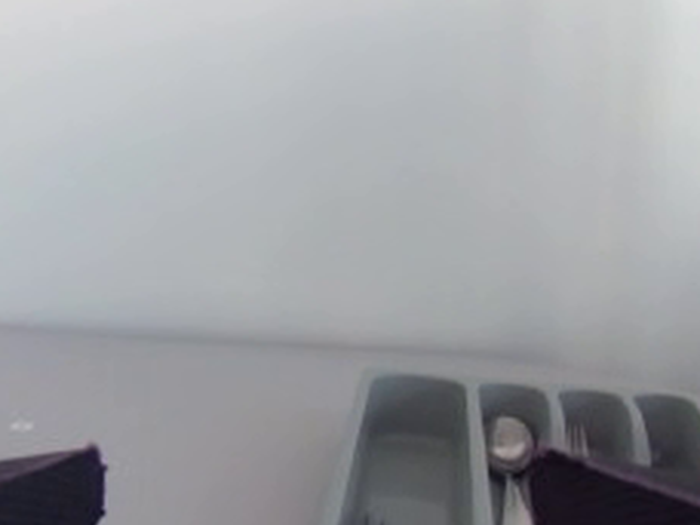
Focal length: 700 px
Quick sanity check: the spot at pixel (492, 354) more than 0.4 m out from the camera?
yes

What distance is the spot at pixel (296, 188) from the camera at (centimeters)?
approx. 78.7 cm

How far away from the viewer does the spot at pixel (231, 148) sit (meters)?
approx. 0.775 m

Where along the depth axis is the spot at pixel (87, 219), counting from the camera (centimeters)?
approx. 78.1 cm

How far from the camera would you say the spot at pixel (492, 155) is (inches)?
approx. 31.1 in

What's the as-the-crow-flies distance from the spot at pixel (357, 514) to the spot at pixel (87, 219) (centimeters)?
approx. 51.5 cm

